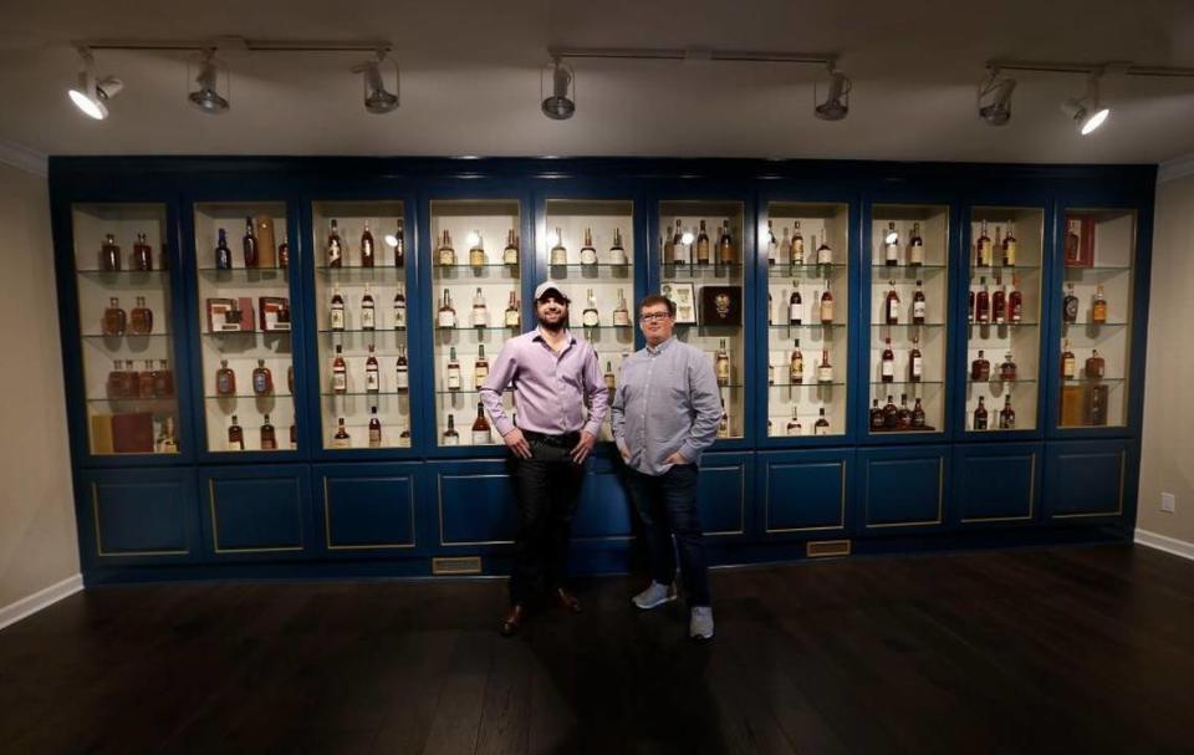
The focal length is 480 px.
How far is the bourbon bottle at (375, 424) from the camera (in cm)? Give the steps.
Opposite edges: (373, 406), (375, 447)
Physical size ≈ 25.7 cm
Size in pixels = √((375 − 373)² + (447 − 406)²) = 41 px
Depth = focal length × physical size ÷ size in pixels = 480 × 25.7 ÷ 41 = 300.9 cm
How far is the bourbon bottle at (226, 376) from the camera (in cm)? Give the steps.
Opposite edges: (225, 359), (226, 397)
Physical size ≈ 22.5 cm
Size in pixels = √((226 − 225)² + (397 − 359)²) = 38 px
Depth = focal length × physical size ÷ size in pixels = 480 × 22.5 ÷ 38 = 284.2 cm
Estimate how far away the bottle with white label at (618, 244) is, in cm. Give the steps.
Opposite edges: (618, 227), (619, 266)
Physical size ≈ 24.0 cm
Size in pixels = √((619 − 618)² + (266 − 227)²) = 39 px
Depth = focal length × physical size ÷ size in pixels = 480 × 24.0 ÷ 39 = 295.4 cm
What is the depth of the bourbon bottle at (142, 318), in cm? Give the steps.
Opposite edges: (141, 296), (141, 335)
Physical size ≈ 23.6 cm
Size in pixels = 335 − 296 = 39 px
Depth = focal length × physical size ÷ size in pixels = 480 × 23.6 ÷ 39 = 290.5 cm
